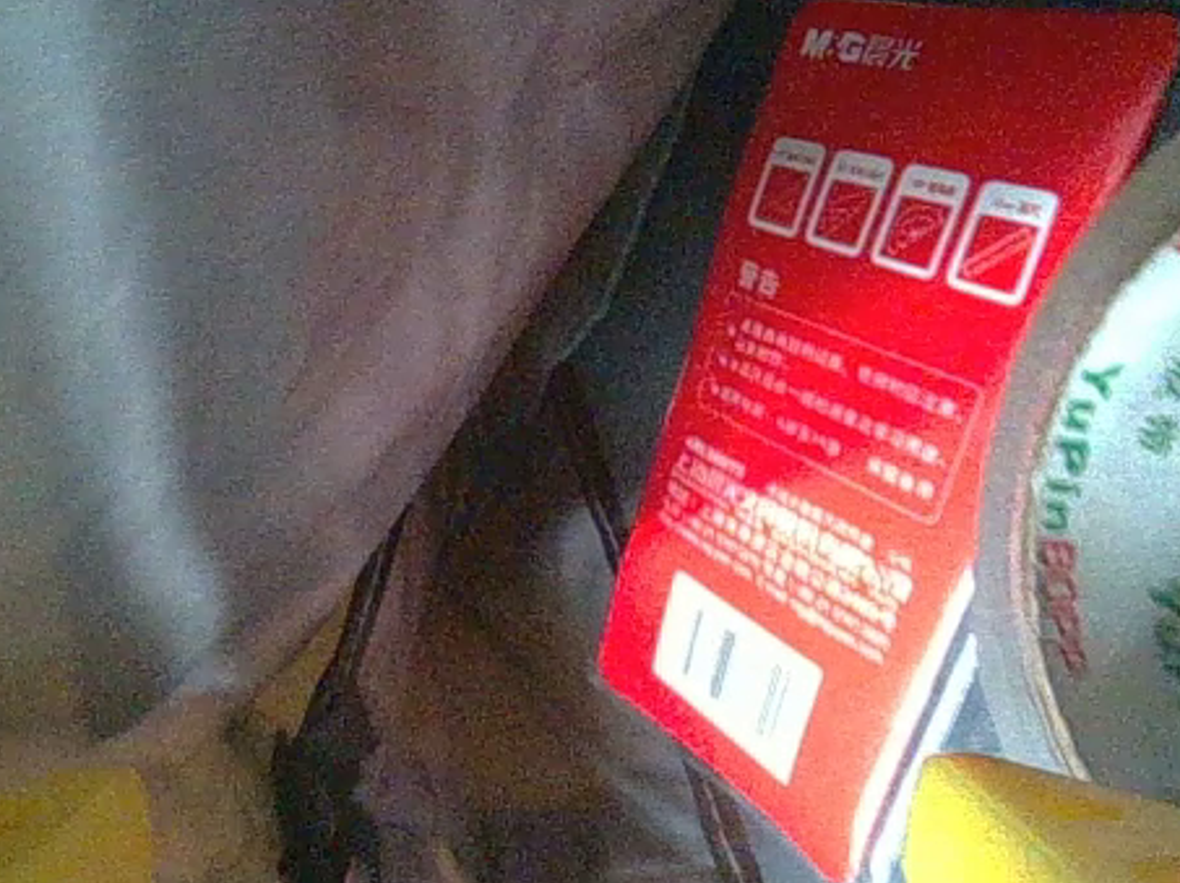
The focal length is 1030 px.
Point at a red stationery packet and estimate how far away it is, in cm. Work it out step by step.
Location: (858, 425)
Opposite edges: (711, 767), (996, 12)
Size in pixels = √((996 − 711)² + (767 − 12)²) = 807 px
Actual size ≈ 15.7 cm
Depth = focal length × actual size ÷ size in pixels = 1030 × 15.7 ÷ 807 = 20.0 cm
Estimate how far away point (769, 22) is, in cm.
21.8
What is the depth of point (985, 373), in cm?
17.2
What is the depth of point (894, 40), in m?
0.188
